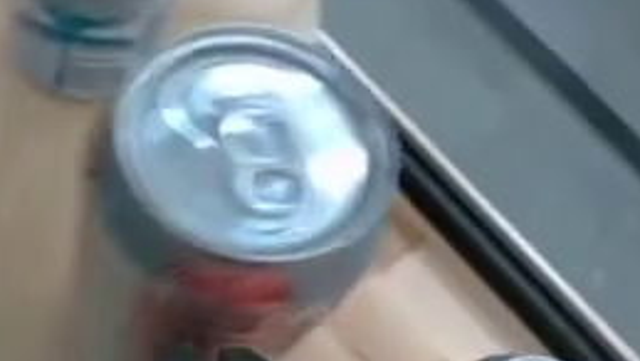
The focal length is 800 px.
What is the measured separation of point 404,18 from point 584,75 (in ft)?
1.298

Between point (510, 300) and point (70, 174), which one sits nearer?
point (70, 174)

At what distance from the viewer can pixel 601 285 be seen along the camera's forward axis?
1.599 meters

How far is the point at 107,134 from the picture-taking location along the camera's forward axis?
0.493 feet

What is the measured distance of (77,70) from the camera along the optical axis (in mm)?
270

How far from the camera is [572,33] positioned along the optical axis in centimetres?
189.4

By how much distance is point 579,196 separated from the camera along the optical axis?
5.528ft

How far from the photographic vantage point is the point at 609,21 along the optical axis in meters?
1.948

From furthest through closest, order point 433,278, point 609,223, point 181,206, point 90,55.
point 609,223
point 433,278
point 90,55
point 181,206

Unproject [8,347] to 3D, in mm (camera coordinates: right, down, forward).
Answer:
(-98, 52, 238)

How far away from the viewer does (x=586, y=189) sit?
169.7 cm

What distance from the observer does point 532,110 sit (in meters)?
1.754

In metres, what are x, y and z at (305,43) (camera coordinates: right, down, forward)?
(-0.004, -0.028, 0.172)

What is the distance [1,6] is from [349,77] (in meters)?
0.188

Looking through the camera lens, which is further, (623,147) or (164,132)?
(623,147)

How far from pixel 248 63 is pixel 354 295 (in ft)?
0.988

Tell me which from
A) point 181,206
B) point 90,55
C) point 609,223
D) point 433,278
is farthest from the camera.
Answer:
point 609,223

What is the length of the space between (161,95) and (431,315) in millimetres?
332

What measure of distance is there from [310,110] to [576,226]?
1.560 metres

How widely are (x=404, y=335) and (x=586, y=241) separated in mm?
1270

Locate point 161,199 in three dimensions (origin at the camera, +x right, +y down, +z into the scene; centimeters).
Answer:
(-2.9, 0.3, 14.5)

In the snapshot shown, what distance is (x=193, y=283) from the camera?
14.8 centimetres

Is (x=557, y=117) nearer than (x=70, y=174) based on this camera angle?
No
